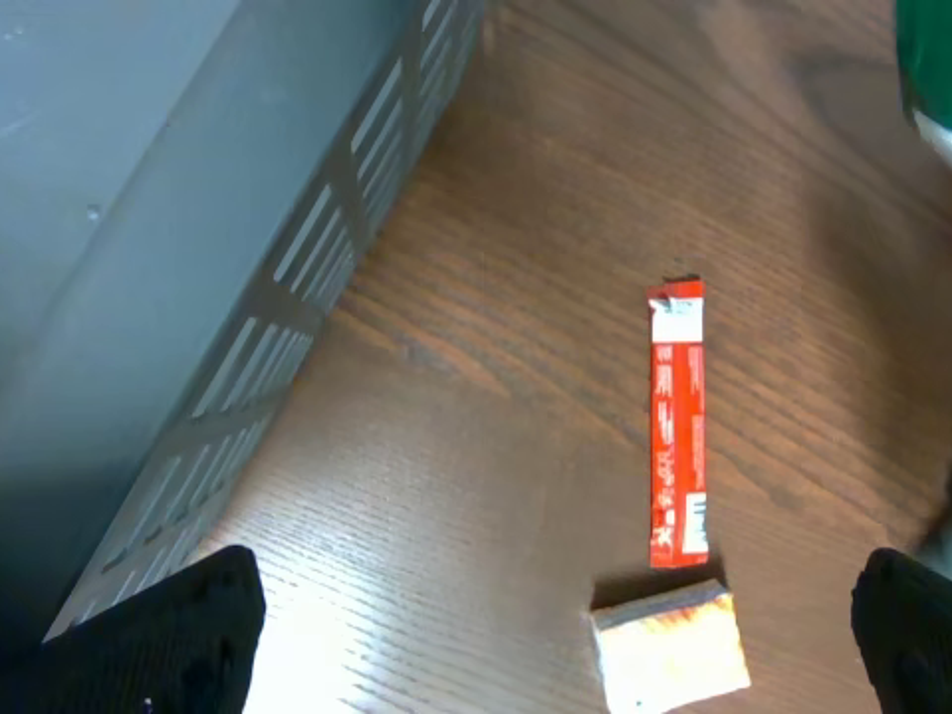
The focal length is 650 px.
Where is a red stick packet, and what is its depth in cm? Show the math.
Location: (677, 375)
Edges: (675, 282), (679, 566)
Apparent size = √((679 - 675)² + (566 - 282)²) = 284 px
True size ≈ 15.7 cm
Depth = focal length · true size / apparent size = 650 · 15.7 / 284 = 35.9 cm
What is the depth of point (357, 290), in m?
0.336
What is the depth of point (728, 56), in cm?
38.2
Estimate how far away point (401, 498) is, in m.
0.335
